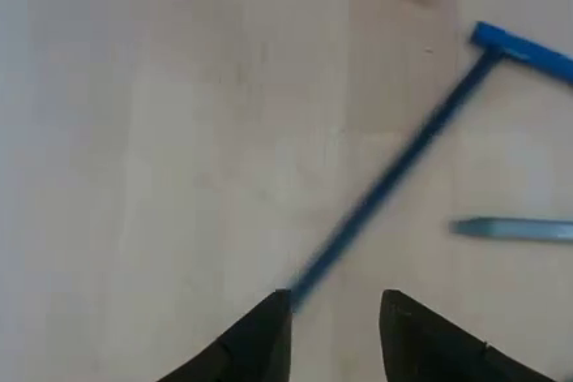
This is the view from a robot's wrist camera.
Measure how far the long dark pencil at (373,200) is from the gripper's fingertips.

Roughly 2.9 in.

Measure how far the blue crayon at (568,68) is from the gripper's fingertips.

Roughly 5.8 in.

